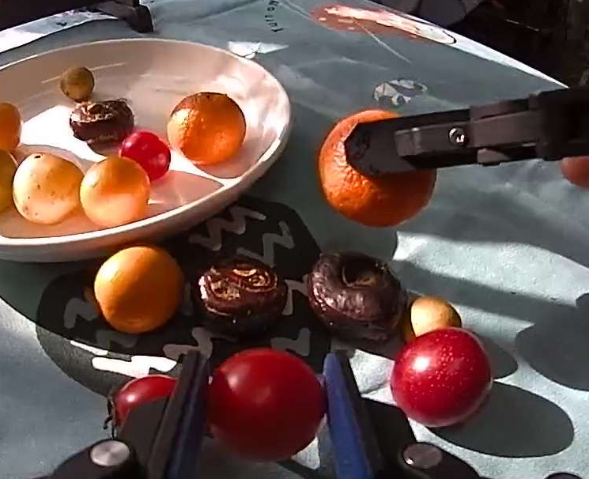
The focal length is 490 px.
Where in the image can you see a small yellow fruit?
(432, 317)

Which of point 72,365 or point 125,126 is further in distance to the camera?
point 125,126

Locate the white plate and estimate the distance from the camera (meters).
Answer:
[265,94], 0.319 meters

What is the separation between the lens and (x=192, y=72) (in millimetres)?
365

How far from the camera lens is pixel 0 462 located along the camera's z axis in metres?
0.14

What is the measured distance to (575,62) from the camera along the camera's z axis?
3.826ft

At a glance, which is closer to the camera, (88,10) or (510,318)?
(510,318)

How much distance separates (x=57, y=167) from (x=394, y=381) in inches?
7.28

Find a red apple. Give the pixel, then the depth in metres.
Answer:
[440, 379], 0.163 metres

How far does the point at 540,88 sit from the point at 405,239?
317 millimetres

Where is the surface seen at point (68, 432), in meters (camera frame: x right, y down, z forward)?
(-0.086, 0.075, 0.162)

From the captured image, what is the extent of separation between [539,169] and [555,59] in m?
1.11

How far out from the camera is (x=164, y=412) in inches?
3.68

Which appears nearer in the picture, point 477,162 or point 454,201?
point 477,162

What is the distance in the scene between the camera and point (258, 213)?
26.4cm

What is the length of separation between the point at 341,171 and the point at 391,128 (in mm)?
25

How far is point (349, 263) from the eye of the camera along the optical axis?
8.54 inches

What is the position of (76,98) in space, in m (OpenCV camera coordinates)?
(-0.166, -0.109, 0.334)

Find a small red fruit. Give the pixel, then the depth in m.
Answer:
(265,406), 0.112 m

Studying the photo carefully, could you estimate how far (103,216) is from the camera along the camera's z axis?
0.716ft

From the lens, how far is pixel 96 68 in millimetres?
361
